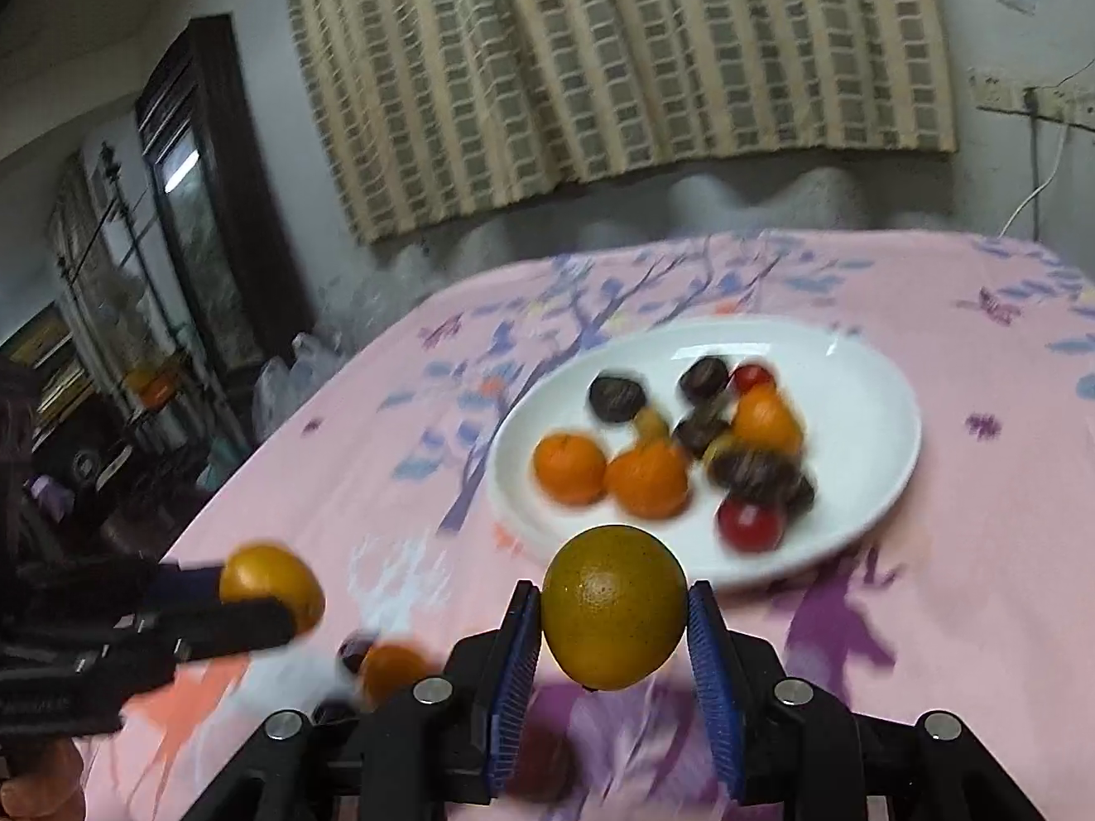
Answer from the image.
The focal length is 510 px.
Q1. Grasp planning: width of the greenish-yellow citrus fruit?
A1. about 3.8 cm

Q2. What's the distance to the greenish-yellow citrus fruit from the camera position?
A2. about 10.9 cm

